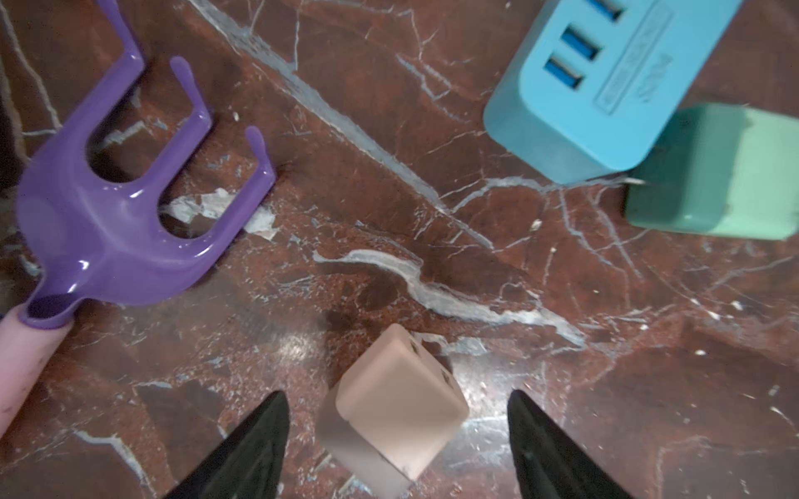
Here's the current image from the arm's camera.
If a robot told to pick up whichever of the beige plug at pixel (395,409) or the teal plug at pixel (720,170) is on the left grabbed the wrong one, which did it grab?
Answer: the teal plug
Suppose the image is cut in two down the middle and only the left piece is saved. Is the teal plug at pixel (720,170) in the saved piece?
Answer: no
